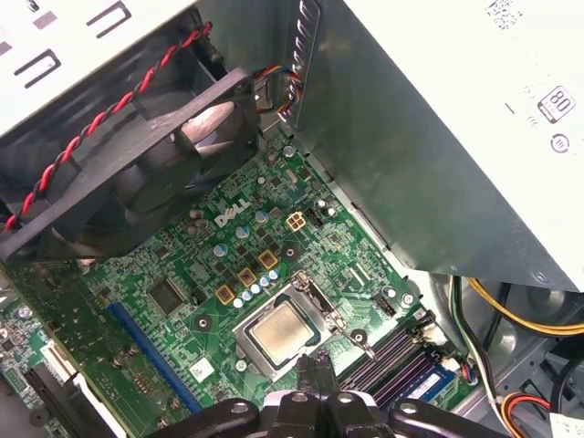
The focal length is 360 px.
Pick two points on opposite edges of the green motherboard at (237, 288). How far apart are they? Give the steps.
Actual span ≈ 18.5 cm
Opposite edges: (79, 369), (360, 226)
Span in pixels = sqrt((360 - 79)^2 + (369 - 226)^2) = 315 px
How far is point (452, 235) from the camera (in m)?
0.16
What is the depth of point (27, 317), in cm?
23.4
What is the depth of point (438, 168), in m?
0.14
